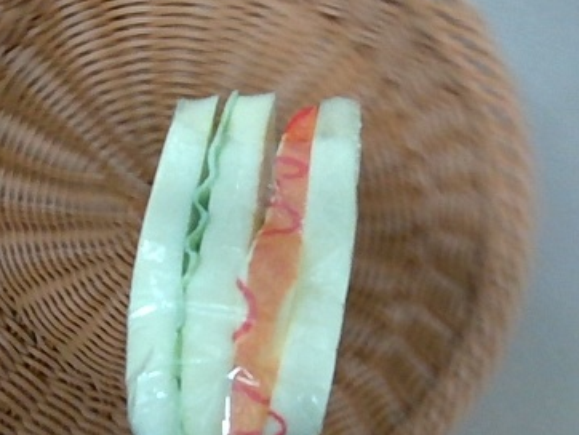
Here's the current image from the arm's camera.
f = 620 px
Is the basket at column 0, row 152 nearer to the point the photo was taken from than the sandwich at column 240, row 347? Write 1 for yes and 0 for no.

0

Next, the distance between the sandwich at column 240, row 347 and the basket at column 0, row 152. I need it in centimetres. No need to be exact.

Approx. 22cm.

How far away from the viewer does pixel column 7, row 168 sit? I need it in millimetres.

Approx. 299mm.

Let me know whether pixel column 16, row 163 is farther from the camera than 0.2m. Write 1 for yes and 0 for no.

1

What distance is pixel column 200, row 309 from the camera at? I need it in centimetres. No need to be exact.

Approx. 13cm.

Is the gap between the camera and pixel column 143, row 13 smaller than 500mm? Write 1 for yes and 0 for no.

1

